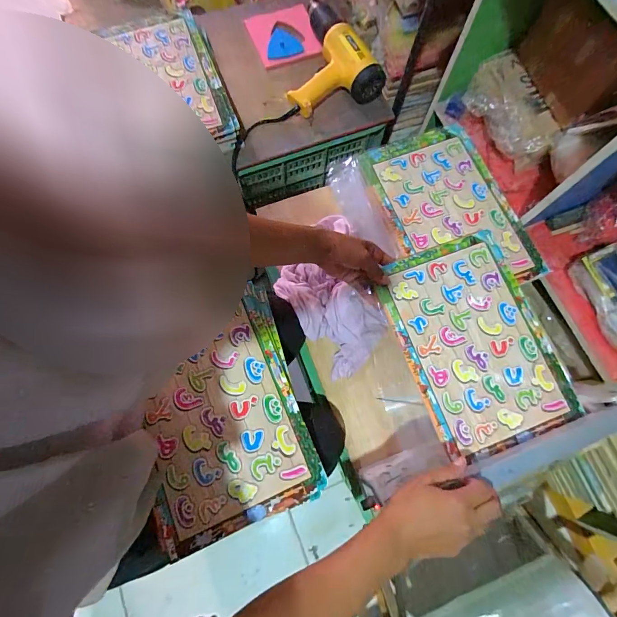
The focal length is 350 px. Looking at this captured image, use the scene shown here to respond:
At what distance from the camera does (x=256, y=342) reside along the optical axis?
1.636 ft

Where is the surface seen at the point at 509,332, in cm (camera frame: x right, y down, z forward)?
(29.7, 3.5, 51.8)

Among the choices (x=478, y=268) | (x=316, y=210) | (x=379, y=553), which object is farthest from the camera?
(x=316, y=210)

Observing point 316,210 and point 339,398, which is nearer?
point 339,398

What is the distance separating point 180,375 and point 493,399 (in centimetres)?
43.7

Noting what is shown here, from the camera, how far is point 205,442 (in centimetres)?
45.4

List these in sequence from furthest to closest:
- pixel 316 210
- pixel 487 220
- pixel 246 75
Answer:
pixel 246 75
pixel 316 210
pixel 487 220

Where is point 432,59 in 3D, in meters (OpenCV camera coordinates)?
(0.323, -0.651, 0.917)

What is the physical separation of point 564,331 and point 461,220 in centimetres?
27.5

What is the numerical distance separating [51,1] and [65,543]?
5.708ft

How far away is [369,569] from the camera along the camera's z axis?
1.140 ft

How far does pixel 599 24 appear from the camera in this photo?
0.477 metres

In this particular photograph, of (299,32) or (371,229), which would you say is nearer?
(371,229)

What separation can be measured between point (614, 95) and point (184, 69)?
0.718 m

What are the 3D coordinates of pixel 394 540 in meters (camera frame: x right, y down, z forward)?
(0.089, 0.241, 0.364)

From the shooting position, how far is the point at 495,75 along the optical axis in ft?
2.059

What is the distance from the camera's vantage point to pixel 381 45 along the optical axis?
0.925 metres

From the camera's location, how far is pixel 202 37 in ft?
2.294

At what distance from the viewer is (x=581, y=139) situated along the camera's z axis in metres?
0.538

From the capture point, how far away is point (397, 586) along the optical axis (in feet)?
2.596

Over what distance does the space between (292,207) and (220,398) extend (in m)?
0.395

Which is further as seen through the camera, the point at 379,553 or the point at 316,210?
the point at 316,210

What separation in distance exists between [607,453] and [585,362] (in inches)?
5.99
